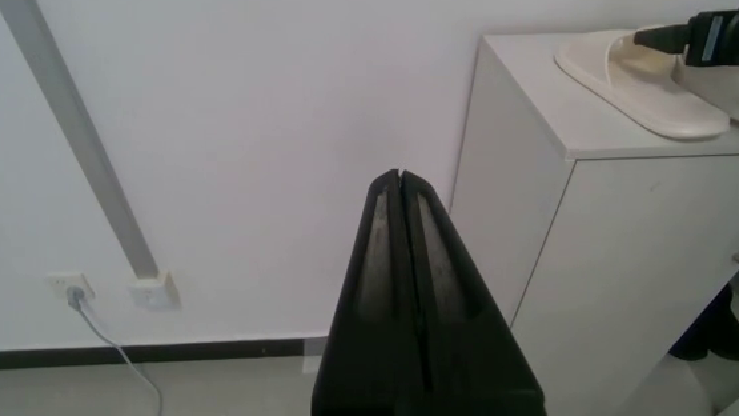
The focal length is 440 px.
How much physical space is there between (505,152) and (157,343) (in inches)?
36.45

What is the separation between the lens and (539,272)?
1.523ft

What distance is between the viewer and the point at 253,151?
27.65 inches

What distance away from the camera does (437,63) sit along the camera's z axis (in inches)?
24.67

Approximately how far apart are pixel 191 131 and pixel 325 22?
268mm

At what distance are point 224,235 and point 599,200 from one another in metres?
0.64

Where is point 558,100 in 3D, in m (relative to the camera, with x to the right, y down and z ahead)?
(0.190, -0.108, 0.443)

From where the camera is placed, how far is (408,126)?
690 millimetres

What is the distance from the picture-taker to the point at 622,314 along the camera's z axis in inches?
21.34

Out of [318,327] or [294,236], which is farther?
[318,327]

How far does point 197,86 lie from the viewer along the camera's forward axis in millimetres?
624

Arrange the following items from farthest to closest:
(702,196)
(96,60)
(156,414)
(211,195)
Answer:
(156,414), (211,195), (96,60), (702,196)

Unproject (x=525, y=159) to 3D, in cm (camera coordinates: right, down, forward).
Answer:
(16.6, -5.2, 47.1)

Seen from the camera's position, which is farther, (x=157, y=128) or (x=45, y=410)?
(x=45, y=410)

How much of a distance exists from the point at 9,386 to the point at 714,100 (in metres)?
1.45

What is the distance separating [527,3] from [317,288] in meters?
0.66

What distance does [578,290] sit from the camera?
49.5 centimetres

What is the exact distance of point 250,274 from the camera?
0.90 m

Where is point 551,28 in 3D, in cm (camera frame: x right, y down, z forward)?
(25.2, -24.8, 60.4)

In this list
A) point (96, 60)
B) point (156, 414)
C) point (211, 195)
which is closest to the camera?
point (96, 60)

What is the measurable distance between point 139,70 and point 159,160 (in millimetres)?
153

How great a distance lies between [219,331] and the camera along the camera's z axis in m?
1.02

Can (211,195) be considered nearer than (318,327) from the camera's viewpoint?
Yes
